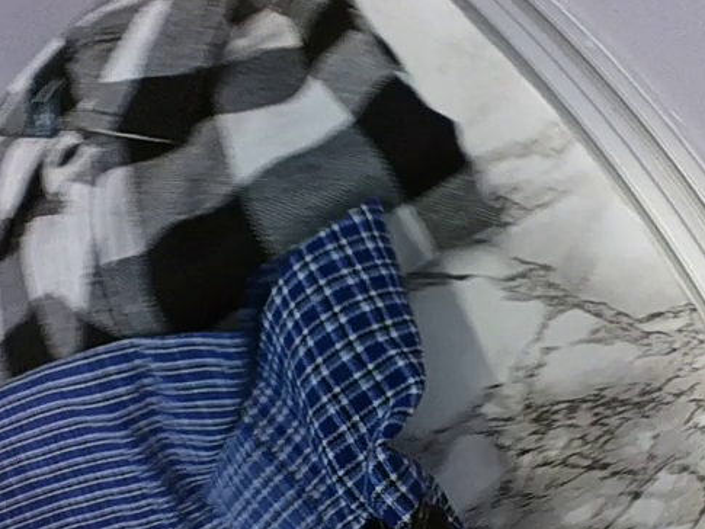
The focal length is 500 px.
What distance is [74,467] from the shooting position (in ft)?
0.557

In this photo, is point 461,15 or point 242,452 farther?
point 461,15

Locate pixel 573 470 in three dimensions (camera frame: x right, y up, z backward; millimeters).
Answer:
(69, -65, -138)

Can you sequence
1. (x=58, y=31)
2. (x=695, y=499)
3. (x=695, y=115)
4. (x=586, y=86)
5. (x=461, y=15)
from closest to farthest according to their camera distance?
(x=695, y=499), (x=695, y=115), (x=586, y=86), (x=461, y=15), (x=58, y=31)

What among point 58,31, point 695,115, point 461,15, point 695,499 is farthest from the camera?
point 58,31

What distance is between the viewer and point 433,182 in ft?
0.590

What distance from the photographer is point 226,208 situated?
7.27 inches

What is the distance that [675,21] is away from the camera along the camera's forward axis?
14.4cm

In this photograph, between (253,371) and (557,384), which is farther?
(253,371)

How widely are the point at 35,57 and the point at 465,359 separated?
0.333 m

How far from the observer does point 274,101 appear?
0.662 feet

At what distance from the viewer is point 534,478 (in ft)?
0.465

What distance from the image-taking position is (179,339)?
0.568 feet

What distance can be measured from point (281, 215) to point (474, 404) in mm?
94

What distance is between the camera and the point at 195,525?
0.542 ft

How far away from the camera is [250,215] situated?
18.2cm

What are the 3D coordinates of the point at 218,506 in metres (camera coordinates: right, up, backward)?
(-0.050, -0.088, -0.165)

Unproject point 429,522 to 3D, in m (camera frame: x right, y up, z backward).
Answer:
(0.013, -0.046, -0.081)

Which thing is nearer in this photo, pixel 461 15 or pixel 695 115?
pixel 695 115

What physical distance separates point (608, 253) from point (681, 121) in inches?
2.64

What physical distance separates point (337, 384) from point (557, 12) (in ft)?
0.593

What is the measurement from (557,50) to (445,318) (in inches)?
4.77
